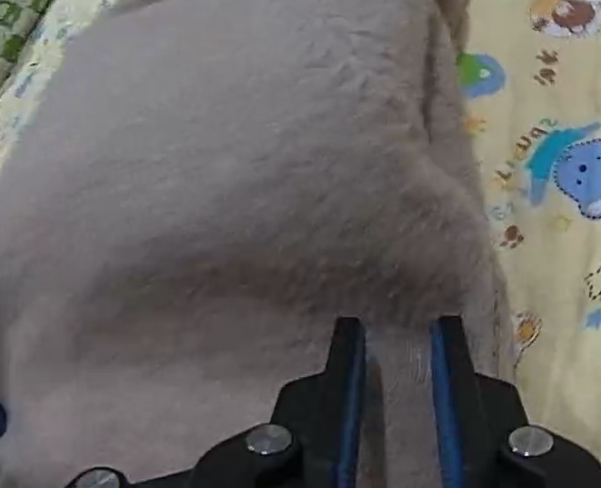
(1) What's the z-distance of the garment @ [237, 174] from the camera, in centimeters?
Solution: 13.6 cm
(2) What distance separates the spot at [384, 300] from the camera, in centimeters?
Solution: 11.9 cm
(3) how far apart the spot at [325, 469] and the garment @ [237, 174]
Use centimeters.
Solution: 7.8 cm
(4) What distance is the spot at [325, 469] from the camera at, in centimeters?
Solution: 7.8 cm
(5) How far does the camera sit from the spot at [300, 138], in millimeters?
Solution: 132 mm
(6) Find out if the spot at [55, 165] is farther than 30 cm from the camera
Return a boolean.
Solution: False
